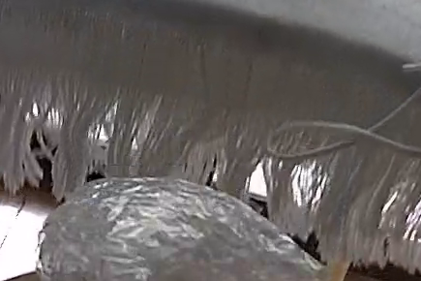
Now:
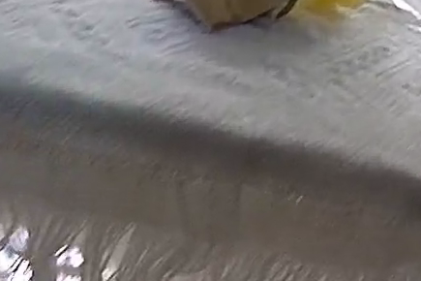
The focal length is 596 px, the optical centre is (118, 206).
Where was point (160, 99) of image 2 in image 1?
out of view
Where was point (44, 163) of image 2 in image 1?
[86, 38]
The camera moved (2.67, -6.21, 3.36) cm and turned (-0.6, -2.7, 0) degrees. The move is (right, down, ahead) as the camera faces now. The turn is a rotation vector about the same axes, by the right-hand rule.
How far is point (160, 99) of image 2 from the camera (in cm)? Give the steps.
In image 1: out of view, so can't triangulate
Depth ≈ 22.2 cm
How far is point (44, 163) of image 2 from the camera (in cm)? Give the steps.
In image 1: (86, 38)
Lens distortion: too large to triangulate
Depth ≈ 22.8 cm
